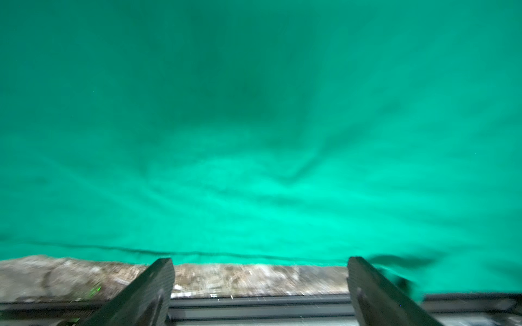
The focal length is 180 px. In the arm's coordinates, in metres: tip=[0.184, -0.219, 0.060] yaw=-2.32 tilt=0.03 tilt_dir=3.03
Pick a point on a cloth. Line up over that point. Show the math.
Cloth: pixel (242, 131)
Going straight down, the gripper lands at: (258, 198)
Offset right in the image ≈ -0.010 m
Offset up in the image ≈ 0.051 m
Image right, in the arm's axes = (cos(yaw), sin(yaw)) = (cos(-2.32), sin(-2.32)) = (-0.681, -0.732)
Image up, in the arm's axes = (-sin(yaw), cos(yaw)) = (0.732, -0.681)
Move = offset right * image right + offset up * image up = -0.010 * (-0.681, -0.732) + 0.051 * (0.732, -0.681) = (0.044, -0.027) m
Goal = tip + move = (0.184, -0.219) + (0.044, -0.027) = (0.228, -0.246) m
Length of the move = sqrt(0.044^2 + (-0.027)^2) = 0.052 m
Lined up before the move (within 0.02 m)? 0.052 >= 0.02, so no
